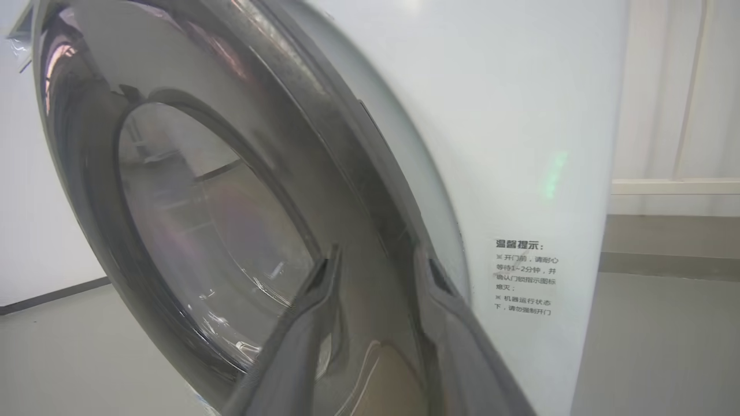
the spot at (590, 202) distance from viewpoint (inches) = 5
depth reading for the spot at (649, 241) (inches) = 30
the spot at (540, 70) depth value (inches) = 5
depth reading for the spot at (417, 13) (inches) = 5
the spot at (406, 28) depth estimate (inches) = 5
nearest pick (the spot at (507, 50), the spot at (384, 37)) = spot at (507, 50)
